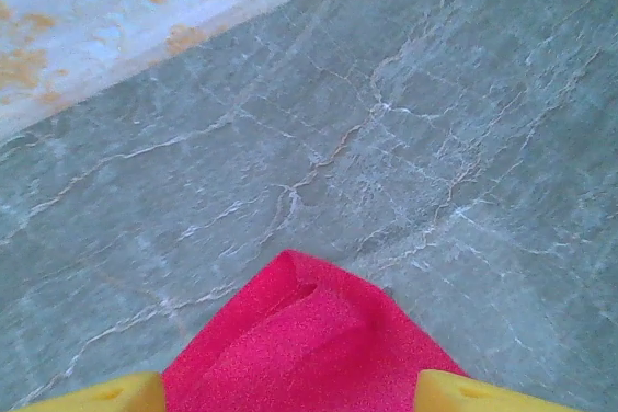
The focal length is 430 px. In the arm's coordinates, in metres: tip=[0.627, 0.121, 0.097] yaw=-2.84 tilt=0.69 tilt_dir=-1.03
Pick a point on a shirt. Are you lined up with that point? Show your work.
Shirt: pixel (299, 344)
Going straight down, the gripper lands at: (319, 367)
Offset right in the picture ≈ -0.007 m
Offset up in the picture ≈ 0.007 m
Picture right, in the arm's axes = (cos(yaw), sin(yaw)) = (cos(-2.84), sin(-2.84)) = (-0.955, -0.297)
Picture up, in the arm's axes = (-sin(yaw), cos(yaw)) = (0.297, -0.955)
Move = offset right · picture right + offset up · picture up = -0.007 · (-0.955, -0.297) + 0.007 · (0.297, -0.955) = (0.009, -0.005) m
Goal = tip + move = (0.627, 0.121) + (0.009, -0.005) = (0.636, 0.116) m
Length of the move = √(0.009² + (-0.005)²) = 0.010 m
Lined up (within 0.02 m)? 0.010 < 0.02, so yes
